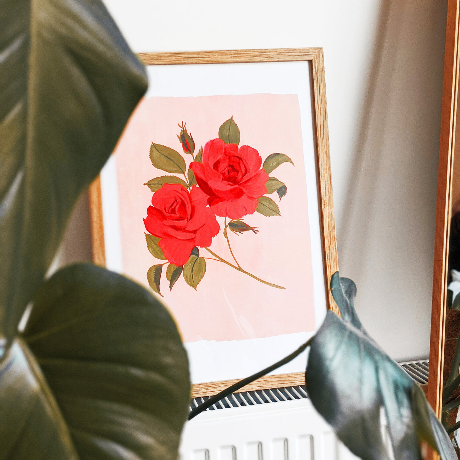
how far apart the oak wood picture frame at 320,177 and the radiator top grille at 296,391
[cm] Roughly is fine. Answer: Roughly 28 centimeters in a straight line.
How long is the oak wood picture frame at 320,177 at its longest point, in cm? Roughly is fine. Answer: About 43 centimeters.
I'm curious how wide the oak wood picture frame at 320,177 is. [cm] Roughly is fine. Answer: I'd estimate 30 centimeters.
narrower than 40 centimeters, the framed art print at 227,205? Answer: yes
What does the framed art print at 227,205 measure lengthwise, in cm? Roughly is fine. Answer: I'd guess 42 centimeters.
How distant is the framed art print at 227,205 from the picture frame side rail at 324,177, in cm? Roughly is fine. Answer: They're about 13 centimeters apart.
